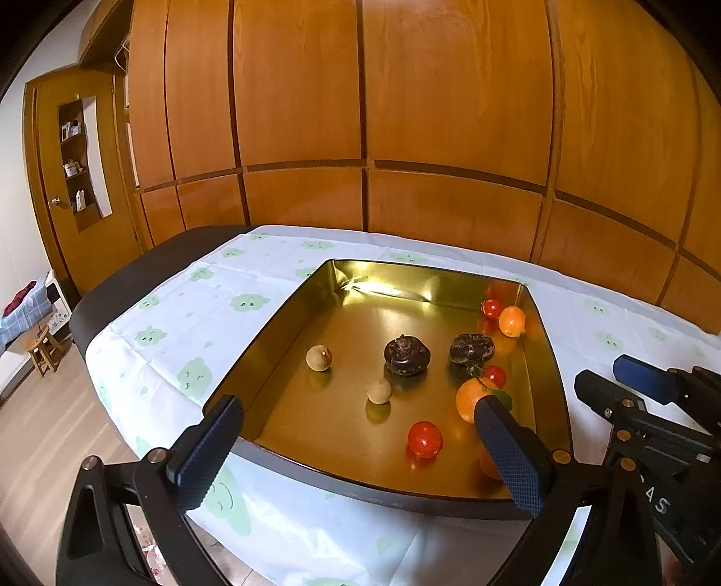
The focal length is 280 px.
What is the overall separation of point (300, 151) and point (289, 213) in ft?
0.57

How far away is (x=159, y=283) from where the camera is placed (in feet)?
1.55

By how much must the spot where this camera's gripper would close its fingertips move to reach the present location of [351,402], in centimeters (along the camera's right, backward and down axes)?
(-0.6, -12.0, 4.8)

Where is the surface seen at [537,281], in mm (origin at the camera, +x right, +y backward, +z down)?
(326, -426, -59)

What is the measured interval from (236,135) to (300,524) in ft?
2.74

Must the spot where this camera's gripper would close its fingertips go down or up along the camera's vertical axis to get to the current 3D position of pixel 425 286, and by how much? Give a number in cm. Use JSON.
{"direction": "up", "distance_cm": 7.2}

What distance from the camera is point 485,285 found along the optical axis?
0.34m

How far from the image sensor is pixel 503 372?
23.8cm

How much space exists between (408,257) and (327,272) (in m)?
0.18

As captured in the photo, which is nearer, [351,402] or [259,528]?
[259,528]

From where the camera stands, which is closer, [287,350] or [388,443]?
[388,443]

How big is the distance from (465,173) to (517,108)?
180 millimetres

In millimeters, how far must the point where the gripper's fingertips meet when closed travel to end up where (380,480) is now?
112

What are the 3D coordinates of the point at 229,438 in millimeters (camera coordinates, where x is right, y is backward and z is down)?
(-47, -86, 45)

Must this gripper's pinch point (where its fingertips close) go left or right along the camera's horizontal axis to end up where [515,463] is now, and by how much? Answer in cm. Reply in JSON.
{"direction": "right", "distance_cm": 4.9}

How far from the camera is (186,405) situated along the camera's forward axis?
24.1 cm

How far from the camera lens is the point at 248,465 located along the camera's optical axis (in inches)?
7.64

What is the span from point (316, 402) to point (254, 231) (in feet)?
1.83

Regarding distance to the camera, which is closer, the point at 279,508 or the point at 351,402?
the point at 279,508

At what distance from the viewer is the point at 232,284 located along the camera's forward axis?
445 mm

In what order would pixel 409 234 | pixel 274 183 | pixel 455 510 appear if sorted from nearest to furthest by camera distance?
pixel 455 510
pixel 409 234
pixel 274 183

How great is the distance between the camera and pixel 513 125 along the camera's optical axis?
14.21 inches

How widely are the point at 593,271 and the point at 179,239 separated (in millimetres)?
1098

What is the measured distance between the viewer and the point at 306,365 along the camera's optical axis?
11.38 inches

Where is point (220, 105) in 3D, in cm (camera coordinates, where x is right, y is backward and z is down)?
(-39.2, -54.4, -59.1)

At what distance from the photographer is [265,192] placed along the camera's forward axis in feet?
2.21

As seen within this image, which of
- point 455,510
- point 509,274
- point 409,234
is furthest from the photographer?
point 409,234
